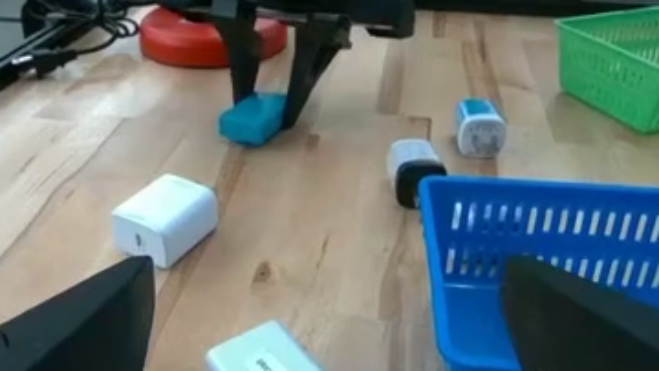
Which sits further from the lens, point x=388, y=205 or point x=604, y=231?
point x=388, y=205
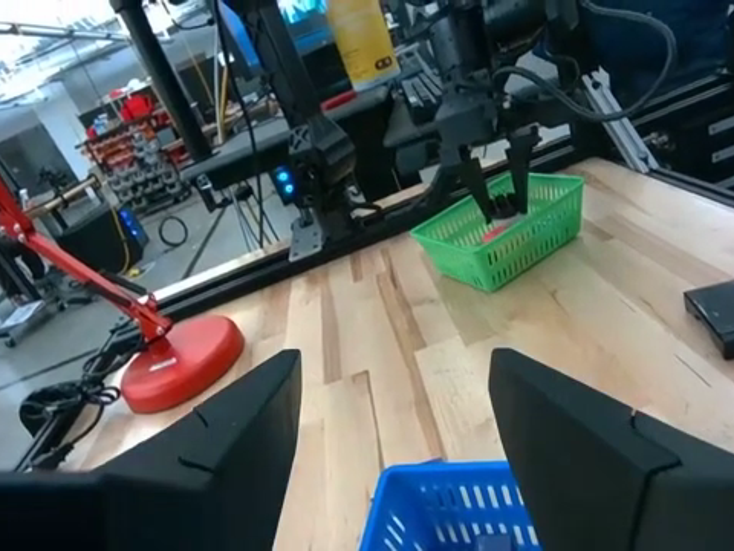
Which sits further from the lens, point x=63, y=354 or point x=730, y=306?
point x=63, y=354
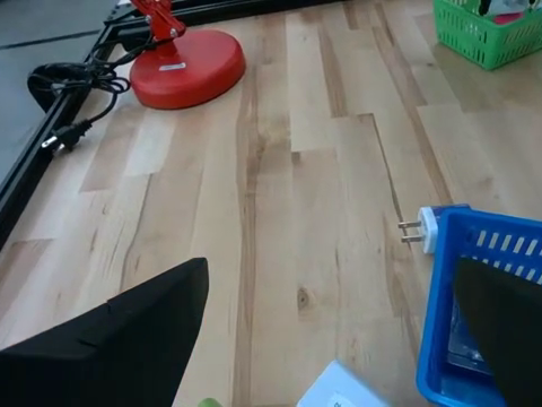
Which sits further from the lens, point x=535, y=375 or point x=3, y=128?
point x=3, y=128
